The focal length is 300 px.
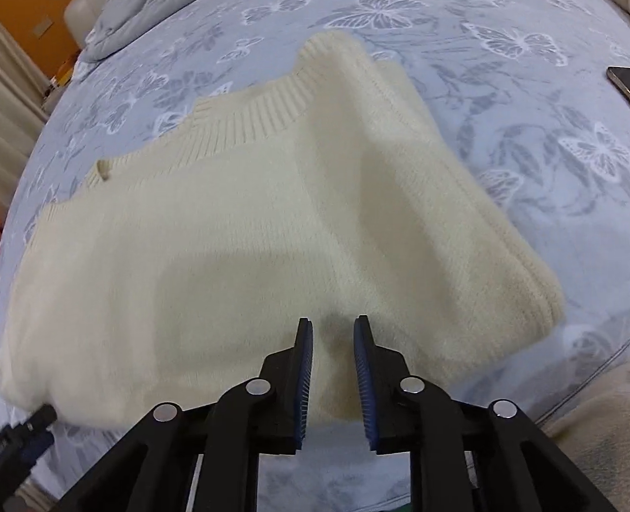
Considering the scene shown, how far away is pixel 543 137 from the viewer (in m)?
0.166

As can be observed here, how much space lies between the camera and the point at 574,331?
11.7 cm

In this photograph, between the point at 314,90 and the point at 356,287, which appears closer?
the point at 356,287

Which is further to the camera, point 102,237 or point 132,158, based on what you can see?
point 132,158

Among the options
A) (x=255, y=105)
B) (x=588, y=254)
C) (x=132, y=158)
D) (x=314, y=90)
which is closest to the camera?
(x=588, y=254)

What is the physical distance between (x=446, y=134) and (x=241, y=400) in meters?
0.204

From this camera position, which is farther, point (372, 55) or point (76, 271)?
point (372, 55)

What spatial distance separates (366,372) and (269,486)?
0.391 feet

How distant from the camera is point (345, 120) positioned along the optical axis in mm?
165

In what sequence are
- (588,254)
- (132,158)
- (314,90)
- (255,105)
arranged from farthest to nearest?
1. (132,158)
2. (255,105)
3. (314,90)
4. (588,254)

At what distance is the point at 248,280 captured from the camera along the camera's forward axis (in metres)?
0.160

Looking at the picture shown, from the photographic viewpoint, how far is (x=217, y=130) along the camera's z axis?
23.0 centimetres

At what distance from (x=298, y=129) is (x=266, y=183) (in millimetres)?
46

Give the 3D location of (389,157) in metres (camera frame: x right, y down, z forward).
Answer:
(0.035, -0.047, 0.137)

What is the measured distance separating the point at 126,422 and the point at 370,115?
237 millimetres

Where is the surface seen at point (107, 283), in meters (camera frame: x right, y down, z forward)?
(-0.153, 0.021, 0.186)

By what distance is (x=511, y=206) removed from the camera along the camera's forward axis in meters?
0.156

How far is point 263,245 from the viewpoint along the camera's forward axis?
16.6 cm

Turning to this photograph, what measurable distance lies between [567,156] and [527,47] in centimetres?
16.7

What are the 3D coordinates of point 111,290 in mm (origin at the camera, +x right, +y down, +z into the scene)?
(-145, 25, 183)

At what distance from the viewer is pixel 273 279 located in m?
0.156

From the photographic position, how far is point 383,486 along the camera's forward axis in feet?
0.412

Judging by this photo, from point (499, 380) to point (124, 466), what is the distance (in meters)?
0.159
